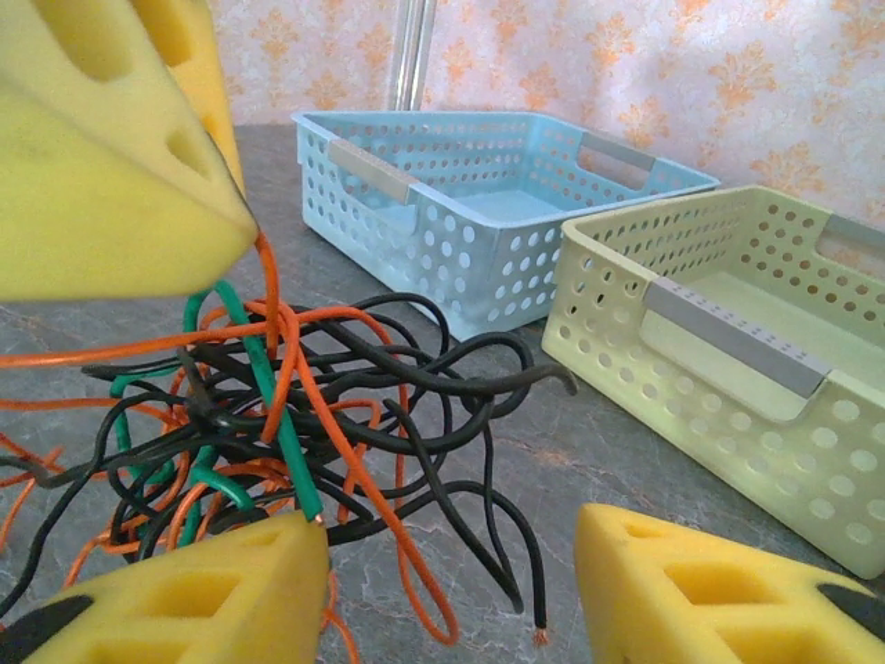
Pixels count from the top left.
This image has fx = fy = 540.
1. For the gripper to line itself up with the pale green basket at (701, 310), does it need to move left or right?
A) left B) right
B) right
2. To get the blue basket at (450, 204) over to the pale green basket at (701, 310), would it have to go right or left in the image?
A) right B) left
A) right
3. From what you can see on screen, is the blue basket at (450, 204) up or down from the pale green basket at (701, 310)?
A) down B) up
B) up
